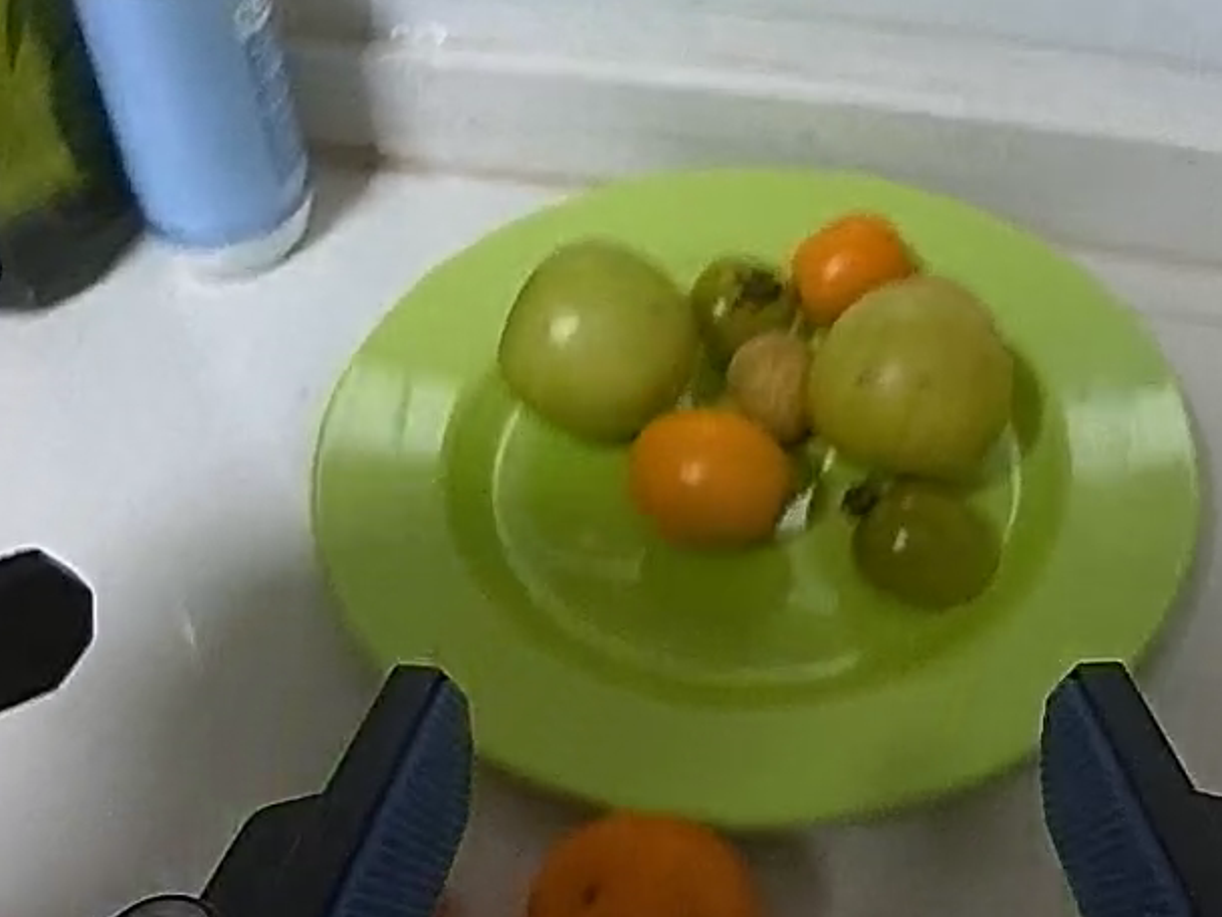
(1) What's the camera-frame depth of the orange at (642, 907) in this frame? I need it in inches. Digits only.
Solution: 7.8
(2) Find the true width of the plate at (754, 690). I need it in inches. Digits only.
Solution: 8.5
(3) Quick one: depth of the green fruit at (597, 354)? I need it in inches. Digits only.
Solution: 11.8
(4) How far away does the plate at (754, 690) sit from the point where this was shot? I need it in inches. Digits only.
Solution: 10.4
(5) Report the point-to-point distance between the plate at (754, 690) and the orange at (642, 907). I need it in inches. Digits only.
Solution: 2.9
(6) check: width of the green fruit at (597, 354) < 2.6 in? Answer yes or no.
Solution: yes
